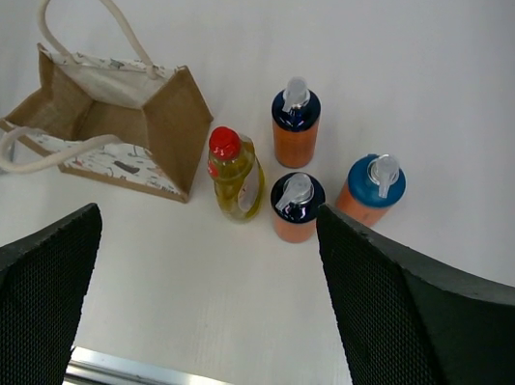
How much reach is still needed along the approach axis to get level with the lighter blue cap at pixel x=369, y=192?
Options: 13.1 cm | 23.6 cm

13.1 cm

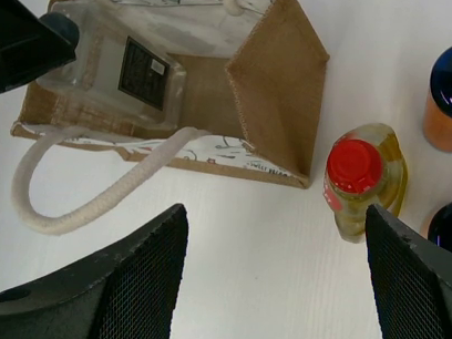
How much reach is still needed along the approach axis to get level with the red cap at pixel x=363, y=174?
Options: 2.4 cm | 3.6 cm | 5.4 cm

5.4 cm

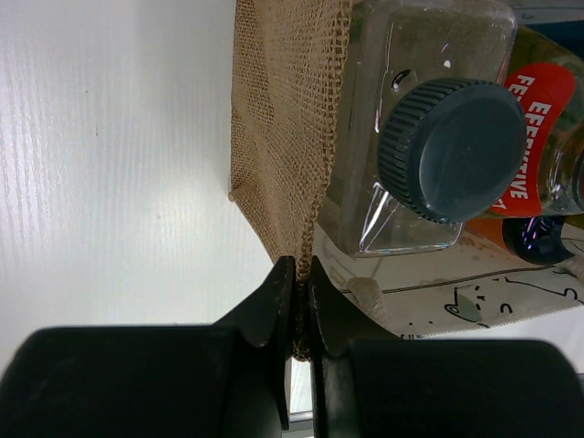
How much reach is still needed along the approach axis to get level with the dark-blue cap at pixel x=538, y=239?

1.9 cm

